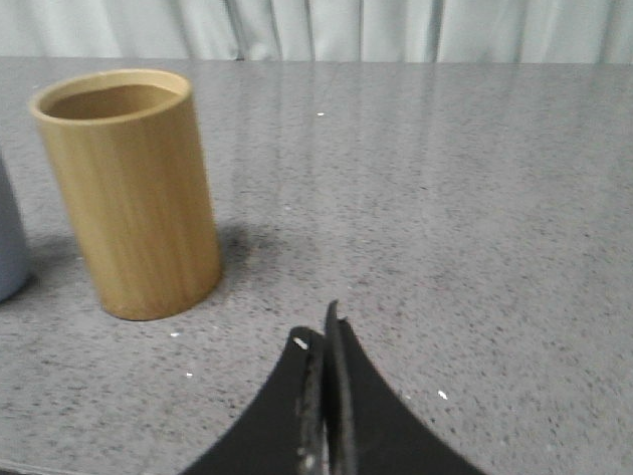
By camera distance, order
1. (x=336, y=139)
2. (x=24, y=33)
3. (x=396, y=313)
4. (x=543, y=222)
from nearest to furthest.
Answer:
(x=396, y=313) → (x=543, y=222) → (x=336, y=139) → (x=24, y=33)

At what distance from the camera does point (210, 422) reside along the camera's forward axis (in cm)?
24.4

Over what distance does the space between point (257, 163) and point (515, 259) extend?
9.80 inches

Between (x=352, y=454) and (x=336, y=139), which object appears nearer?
(x=352, y=454)

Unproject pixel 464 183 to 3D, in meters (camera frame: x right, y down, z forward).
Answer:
(0.127, -0.046, 0.425)

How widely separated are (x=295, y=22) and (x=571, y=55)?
37.8 centimetres

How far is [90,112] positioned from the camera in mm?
296

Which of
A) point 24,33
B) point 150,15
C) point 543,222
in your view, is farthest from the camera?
point 24,33

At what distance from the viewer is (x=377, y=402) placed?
8.0 centimetres

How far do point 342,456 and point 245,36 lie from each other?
74.2 cm

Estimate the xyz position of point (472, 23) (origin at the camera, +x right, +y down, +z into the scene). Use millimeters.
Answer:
(210, -288, 668)

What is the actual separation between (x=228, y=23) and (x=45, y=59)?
0.316 metres

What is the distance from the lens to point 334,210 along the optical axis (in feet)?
1.302

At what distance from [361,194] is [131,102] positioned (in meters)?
0.194

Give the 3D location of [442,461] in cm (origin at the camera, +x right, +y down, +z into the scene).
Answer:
(1.6, 2.9, 6.5)

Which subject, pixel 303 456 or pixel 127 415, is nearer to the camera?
pixel 303 456

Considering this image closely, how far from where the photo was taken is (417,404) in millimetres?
248

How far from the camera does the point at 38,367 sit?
0.907ft

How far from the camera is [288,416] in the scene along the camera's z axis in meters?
0.077

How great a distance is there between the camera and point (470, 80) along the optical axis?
0.633 metres

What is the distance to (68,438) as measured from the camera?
0.786 ft

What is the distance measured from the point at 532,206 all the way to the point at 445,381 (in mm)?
194

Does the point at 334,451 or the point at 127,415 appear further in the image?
the point at 127,415
